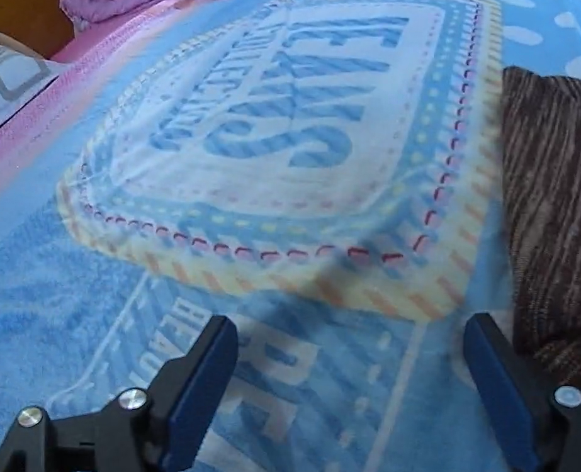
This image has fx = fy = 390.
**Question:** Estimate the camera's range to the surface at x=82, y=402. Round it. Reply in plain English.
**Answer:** The camera depth at the surface at x=82, y=402 is 13 centimeters.

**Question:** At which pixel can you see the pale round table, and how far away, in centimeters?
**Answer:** I can't spot any pale round table.

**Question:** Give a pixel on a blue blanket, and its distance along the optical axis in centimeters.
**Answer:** x=295, y=145, 19 centimeters

